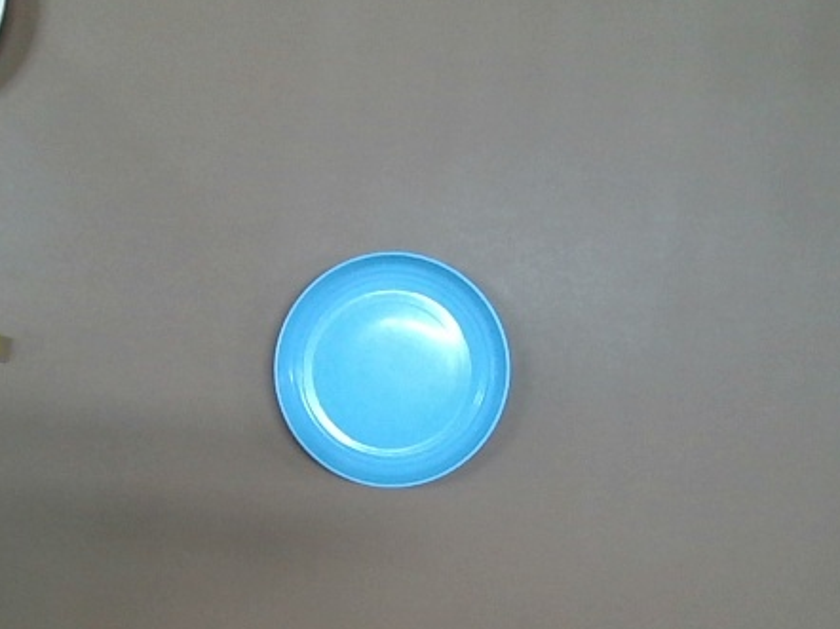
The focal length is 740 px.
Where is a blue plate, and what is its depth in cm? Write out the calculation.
Position in the image: (390, 356)
Edges: (392, 253), (392, 487)
Size in the image = 487 − 253 = 234 px
True size ≈ 19.6 cm
Depth = focal length × true size / size in the image = 740 × 19.6 / 234 = 62.0 cm
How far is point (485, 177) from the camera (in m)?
0.622
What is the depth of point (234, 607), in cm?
65.9
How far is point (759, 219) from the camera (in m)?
0.624
